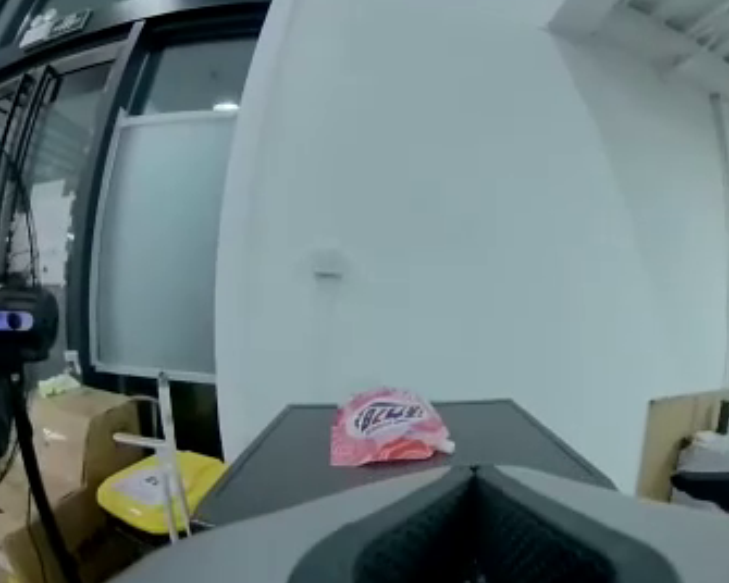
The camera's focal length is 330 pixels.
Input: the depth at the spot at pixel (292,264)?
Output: ~113.4 cm
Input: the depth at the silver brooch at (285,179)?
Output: silver brooch not found
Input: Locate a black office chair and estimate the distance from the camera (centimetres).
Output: black office chair not visible
